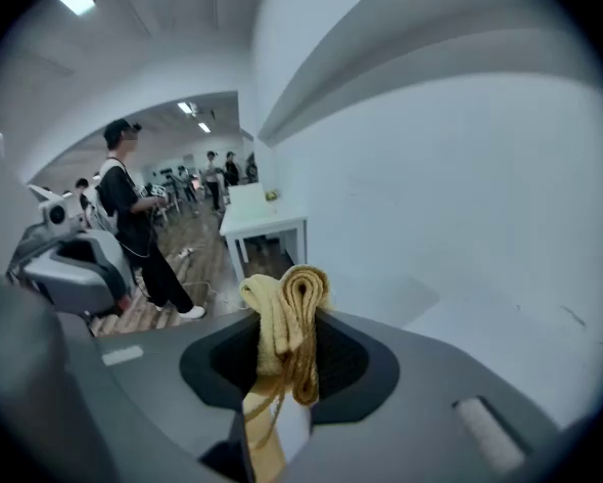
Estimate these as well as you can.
### The point at (180, 265) is how far from the camera in centimetres?
198.0 cm

### Could you estimate how far the point at (174, 311) is from the camera in centimetres?
129.0 cm

### Give the depth of the cloth at (286, 320) relative to the camera. Measure in centimetres.
9.1 cm

### Is the point at (163, 225) or is the point at (207, 203) the farther one from the camera?
the point at (207, 203)

### Taking depth into account, what's the distance between the cloth at (286, 320) and the point at (375, 216) in centimetres?
52.2 cm

